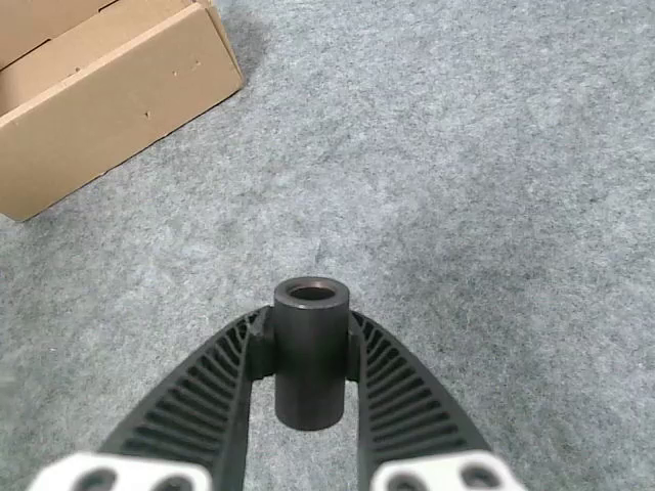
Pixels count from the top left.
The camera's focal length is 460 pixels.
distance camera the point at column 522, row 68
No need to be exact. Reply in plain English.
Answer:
Seen from the camera, the point at column 522, row 68 lies at a depth of 12 inches.
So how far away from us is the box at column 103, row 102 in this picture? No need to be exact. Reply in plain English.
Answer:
The image puts the box at column 103, row 102 at a depth of 11 inches.
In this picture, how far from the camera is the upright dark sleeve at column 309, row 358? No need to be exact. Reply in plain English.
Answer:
The upright dark sleeve at column 309, row 358 lies at roughly 5 inches from the camera.
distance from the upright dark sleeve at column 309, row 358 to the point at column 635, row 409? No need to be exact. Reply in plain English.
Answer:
The vector from the upright dark sleeve at column 309, row 358 to the point at column 635, row 409 has a length of 6 inches.
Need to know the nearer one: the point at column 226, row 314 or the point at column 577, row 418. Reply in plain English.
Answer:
In the comparison between the point at column 226, row 314 and the point at column 577, row 418, the closer to the camera is the point at column 577, row 418.
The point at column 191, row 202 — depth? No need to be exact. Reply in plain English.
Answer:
Along the camera's viewing axis, the point at column 191, row 202 is 12 inches out.
